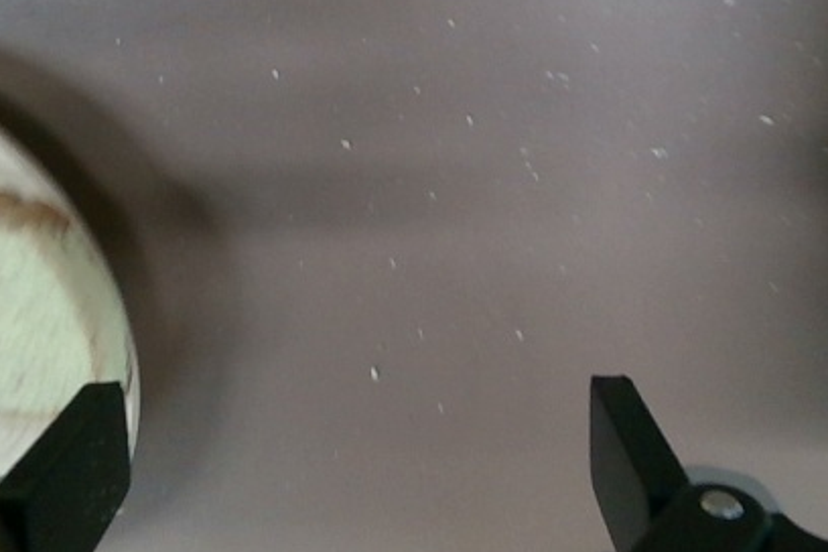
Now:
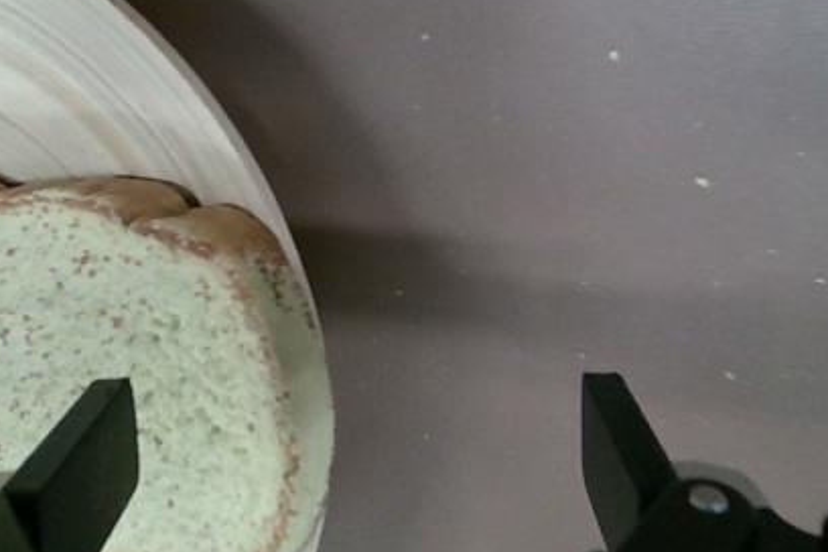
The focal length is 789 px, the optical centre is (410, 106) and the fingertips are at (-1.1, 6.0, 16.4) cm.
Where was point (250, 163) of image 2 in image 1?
[44, 172]
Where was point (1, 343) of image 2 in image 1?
out of view
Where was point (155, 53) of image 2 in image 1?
out of view
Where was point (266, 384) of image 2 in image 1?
[66, 301]
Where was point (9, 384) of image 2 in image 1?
out of view
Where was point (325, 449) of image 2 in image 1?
[115, 334]
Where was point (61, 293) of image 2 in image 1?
out of view
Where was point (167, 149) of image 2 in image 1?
out of view
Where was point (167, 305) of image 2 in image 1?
[8, 263]
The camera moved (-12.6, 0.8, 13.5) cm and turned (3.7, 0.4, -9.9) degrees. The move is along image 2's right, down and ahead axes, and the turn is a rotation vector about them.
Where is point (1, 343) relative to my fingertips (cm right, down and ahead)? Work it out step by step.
Match in image 1: out of view, so can't triangulate
Estimated depth ≈ 22.1 cm
Right of the camera ≈ -11.6 cm
Down from the camera ≈ 6.7 cm
From the fingertips = (right, down, depth) - fingertips = (-11.6, 6.7, 22.1) - (-1.1, 6.0, 16.4) = (-10.5, 0.7, 5.7) cm
If I closed now, would that point be between the fingertips? no
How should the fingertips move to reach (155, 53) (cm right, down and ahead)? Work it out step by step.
Match in image 1: out of view, so can't triangulate
Estimated depth ≈ 19.3 cm
Right of the camera = (x - centre x) · depth / focal length = (155 - 410) · 19.3 / 789 = -6.2 cm
Down from the camera = (y - centre y) · depth / focal length = (53 - 106) · 19.3 / 789 = -1.3 cm
From the fingertips = (right, down, depth) - fingertips = (-6.2, -1.3, 19.3) - (-1.1, 6.0, 16.4) = (-5.1, -7.3, 2.9) cm
If I closed now, would that point be between the fingertips? no
